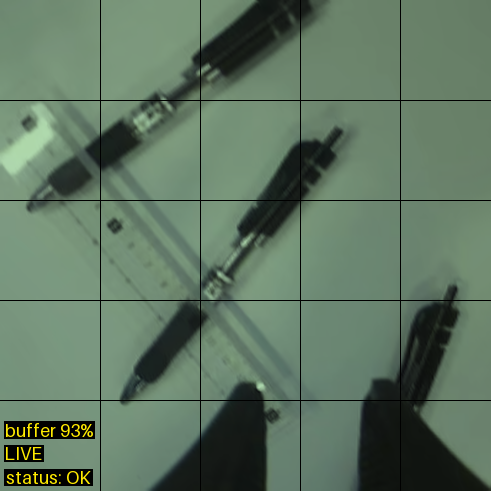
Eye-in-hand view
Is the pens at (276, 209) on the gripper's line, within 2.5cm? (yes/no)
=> yes
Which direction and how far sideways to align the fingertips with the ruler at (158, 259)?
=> Estimate: 5.8cm to the left.
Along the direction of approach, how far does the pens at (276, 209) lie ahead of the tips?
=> Roughly 12.8cm ahead of the tips.
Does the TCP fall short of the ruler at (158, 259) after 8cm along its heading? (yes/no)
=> yes
